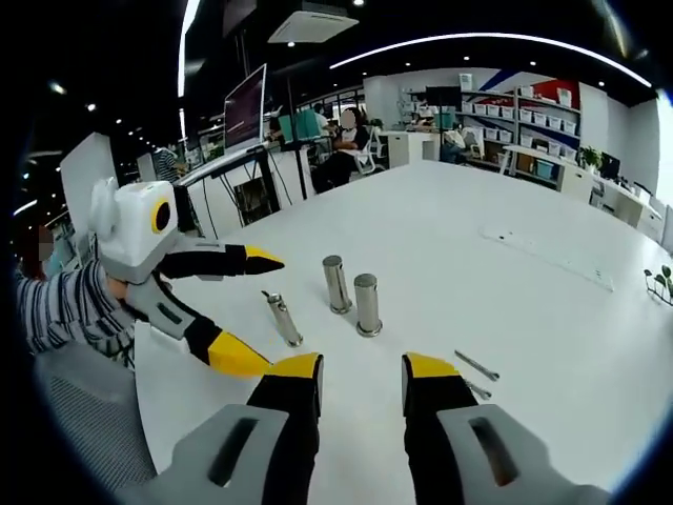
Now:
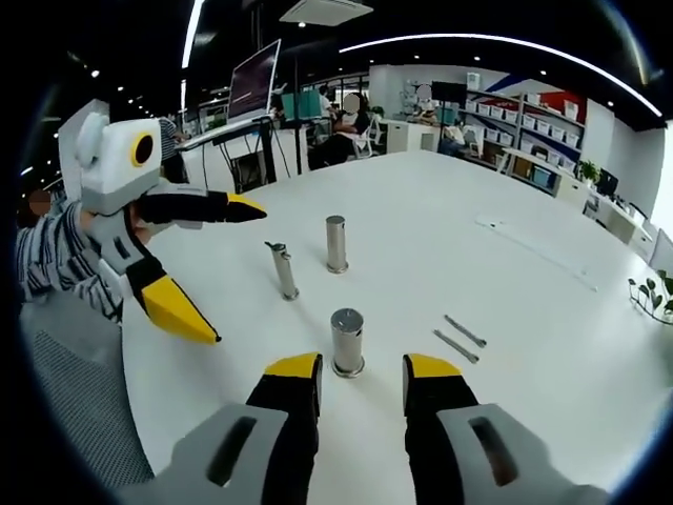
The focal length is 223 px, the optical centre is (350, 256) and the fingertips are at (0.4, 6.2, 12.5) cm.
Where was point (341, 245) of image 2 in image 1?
[341, 286]
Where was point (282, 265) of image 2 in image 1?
[281, 316]
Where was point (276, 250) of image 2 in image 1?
[272, 302]
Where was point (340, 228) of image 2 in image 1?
[337, 270]
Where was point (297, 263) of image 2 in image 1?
[298, 304]
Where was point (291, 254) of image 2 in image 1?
[287, 304]
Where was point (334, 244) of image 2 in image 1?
[334, 286]
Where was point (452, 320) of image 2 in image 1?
[463, 355]
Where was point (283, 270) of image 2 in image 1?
[283, 321]
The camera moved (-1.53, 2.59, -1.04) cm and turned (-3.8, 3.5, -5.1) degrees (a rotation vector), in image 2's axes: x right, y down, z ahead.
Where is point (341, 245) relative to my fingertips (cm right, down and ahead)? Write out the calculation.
Match in image 1: (341, 286)
Lens distortion: small
With the camera's turn undone = (341, 286) rotated by (3.8, -3.5, 5.1) degrees = (325, 270)
Disparity in y = 270 - 245 = 25 px
Pixels from centre = 270 - 256 = 14 px
Depth = (focal length * move down - pixels from centre * move ahead) / disparity = (223 * 2.59 - 14 * (-1.04)) / 25 = (577.57 - (-14.56)) / 25 = 592.13 / 25 = 23.7 cm
Right of the camera = (x - centre x) * depth / focal length = (341 - 350) * 23.7 / 223 = -1.0 cm
Down from the camera = (y - centre y) * depth / focal length = (245 - 256) * 23.7 / 223 = -1.2 cm
From the fingertips = (right, down, depth) - fingertips = (-1.0, -1.2, 23.7) - (0.4, 6.2, 12.5) = (-1.4, -7.4, 11.2) cm
Between the fingers? no
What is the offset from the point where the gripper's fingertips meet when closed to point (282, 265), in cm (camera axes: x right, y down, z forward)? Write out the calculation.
Match in image 1: (281, 316)
Lens distortion: too large to triangulate
Depth by eye ~ 19.8 cm
Right of the camera ~ -6.3 cm
Down from the camera ~ 0.8 cm
From the fingertips = (right, down, depth) - fingertips = (-6.3, 0.8, 19.8) - (0.4, 6.2, 12.5) = (-6.7, -5.4, 7.3) cm
Between the fingers? no
